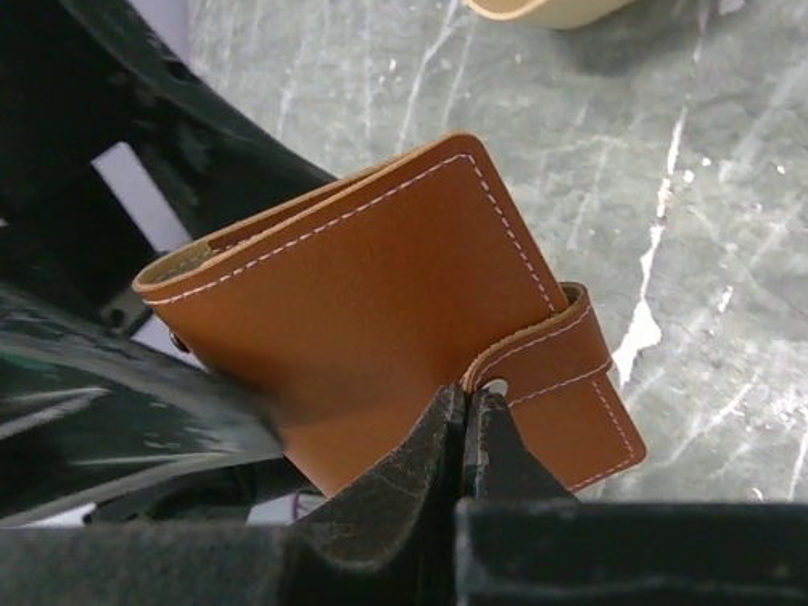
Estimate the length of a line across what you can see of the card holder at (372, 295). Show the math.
True size ≈ 7.2 cm
Opposite edges: (269, 413), (578, 285)
Apparent size = sqrt((578 - 269)^2 + (413 - 285)^2) = 334 px
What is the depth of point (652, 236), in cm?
27.8
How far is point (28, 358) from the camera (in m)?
0.14
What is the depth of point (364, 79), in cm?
41.0
